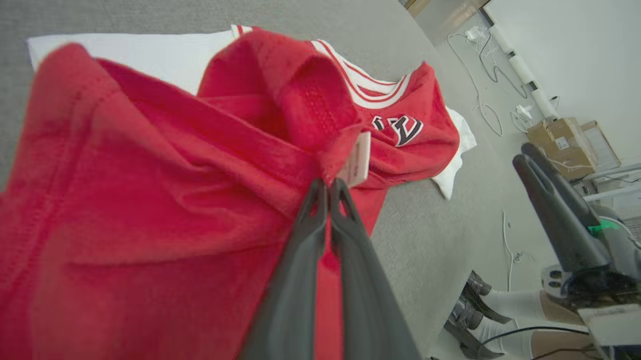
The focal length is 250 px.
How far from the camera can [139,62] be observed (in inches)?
5.69

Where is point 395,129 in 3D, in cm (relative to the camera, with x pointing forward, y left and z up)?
(20.4, -6.4, 3.6)

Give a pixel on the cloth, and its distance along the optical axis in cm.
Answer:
(150, 200), 11.5 cm

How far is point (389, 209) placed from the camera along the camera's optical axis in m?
0.23

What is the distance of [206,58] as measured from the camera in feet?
0.56

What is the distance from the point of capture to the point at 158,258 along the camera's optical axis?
112 mm

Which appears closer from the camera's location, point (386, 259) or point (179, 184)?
point (179, 184)

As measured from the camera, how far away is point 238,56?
0.13 m

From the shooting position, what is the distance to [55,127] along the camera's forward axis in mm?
98

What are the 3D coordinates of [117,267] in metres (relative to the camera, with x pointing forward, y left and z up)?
(0.107, 0.091, -0.043)

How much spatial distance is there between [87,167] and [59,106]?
2.8 cm

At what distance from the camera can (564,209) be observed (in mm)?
151

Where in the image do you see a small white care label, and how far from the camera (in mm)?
(358, 160), 125 mm

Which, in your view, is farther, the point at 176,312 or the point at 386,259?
the point at 386,259

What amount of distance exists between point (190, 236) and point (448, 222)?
0.28 metres

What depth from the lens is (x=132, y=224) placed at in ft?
0.36

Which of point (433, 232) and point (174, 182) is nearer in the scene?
point (174, 182)

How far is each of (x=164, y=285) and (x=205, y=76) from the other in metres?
0.11

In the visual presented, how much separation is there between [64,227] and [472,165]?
17.83 inches
